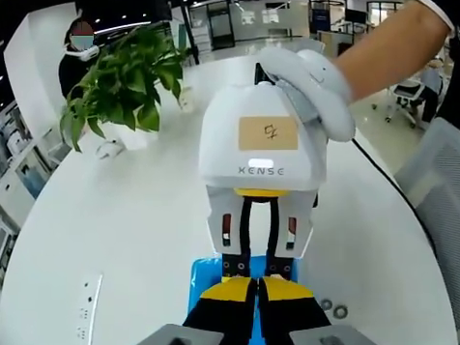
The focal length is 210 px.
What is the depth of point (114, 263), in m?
0.284
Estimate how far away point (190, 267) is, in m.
0.279
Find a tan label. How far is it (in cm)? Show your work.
Location: (267, 132)
Edges: (239, 133), (297, 133)
Size in pixels = 297 - 239 = 58 px
Actual size ≈ 2.5 cm
Depth = focal length · actual size / size in pixels = 210 · 2.5 / 58 = 9.1 cm
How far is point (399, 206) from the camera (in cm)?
30.2
